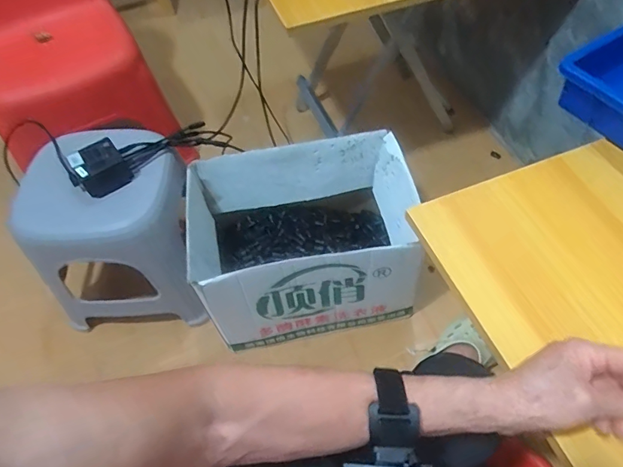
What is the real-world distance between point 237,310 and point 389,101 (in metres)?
0.880

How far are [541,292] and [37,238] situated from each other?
2.575 ft

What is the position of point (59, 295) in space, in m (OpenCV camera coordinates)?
(-0.469, 0.119, 0.880)

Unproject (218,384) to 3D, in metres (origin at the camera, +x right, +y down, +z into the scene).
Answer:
(-0.064, 0.105, 0.316)

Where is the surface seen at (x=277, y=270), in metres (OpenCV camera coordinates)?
(-0.053, 0.062, 0.749)

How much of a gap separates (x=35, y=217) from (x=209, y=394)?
67.1 cm

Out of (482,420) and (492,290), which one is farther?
(492,290)

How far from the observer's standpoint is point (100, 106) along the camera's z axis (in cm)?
104.8

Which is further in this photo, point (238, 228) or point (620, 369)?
point (238, 228)

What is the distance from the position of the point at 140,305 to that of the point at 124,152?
0.298 m

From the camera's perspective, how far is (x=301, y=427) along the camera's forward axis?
0.317 metres

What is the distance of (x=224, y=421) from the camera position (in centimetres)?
31.2

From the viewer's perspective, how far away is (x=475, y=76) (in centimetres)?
120.6

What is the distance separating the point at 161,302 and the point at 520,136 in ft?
3.264

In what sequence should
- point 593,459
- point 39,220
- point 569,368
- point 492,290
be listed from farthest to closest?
1. point 39,220
2. point 492,290
3. point 593,459
4. point 569,368

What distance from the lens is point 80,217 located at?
80.4cm

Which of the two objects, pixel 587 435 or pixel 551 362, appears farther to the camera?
pixel 587 435

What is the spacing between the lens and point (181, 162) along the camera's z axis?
0.895m

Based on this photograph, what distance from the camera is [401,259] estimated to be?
0.767m

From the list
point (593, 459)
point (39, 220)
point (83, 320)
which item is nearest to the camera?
point (593, 459)

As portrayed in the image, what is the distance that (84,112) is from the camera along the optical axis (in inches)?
41.69

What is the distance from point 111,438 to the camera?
24.3cm

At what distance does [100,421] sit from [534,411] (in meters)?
0.274
